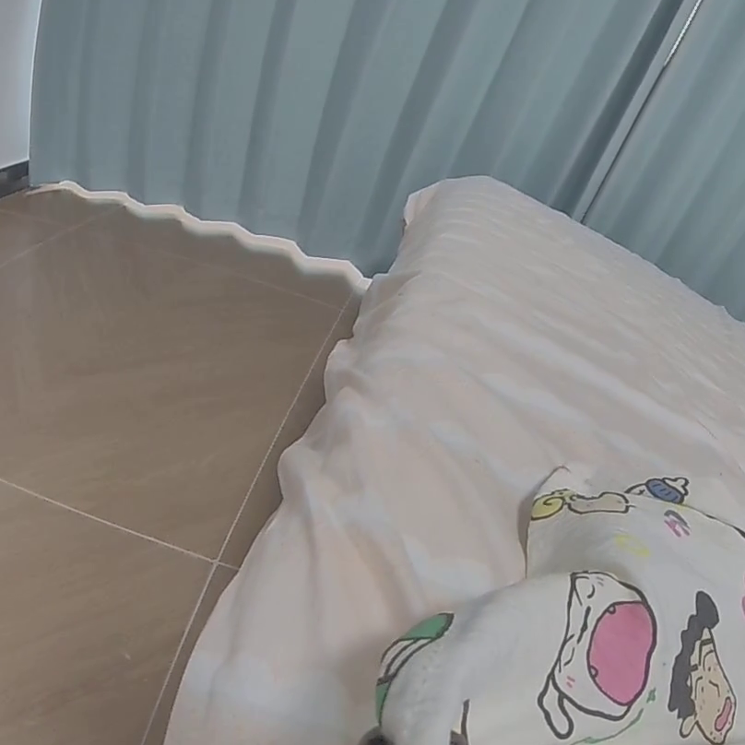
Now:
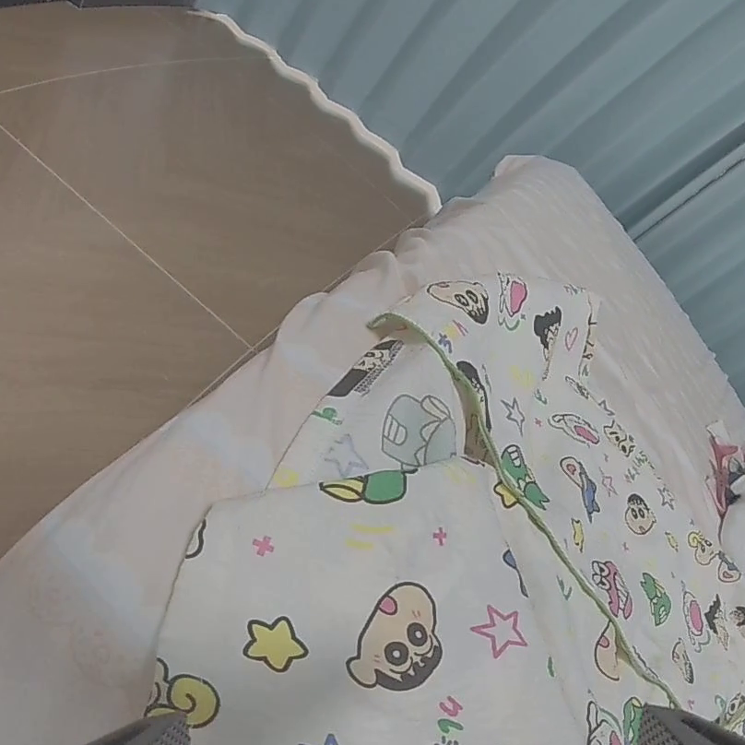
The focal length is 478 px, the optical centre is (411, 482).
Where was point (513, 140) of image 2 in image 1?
[409, 175]
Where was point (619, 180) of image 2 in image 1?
[539, 163]
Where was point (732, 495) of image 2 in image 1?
out of view
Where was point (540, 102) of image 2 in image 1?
[417, 122]
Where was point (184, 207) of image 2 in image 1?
[80, 418]
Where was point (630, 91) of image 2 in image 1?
[504, 67]
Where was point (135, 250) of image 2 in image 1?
[38, 501]
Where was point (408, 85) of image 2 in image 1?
[275, 167]
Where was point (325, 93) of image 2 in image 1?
[195, 215]
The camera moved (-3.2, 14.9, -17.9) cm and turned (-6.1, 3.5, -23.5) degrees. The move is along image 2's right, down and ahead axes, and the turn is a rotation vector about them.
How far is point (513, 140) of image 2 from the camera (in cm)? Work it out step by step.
Match in image 1: (409, 175)
Lens distortion: too large to triangulate
Estimated depth: about 122.9 cm
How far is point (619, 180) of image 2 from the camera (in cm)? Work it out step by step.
Match in image 1: (539, 163)
Lens distortion: too large to triangulate
Estimated depth: about 118.6 cm
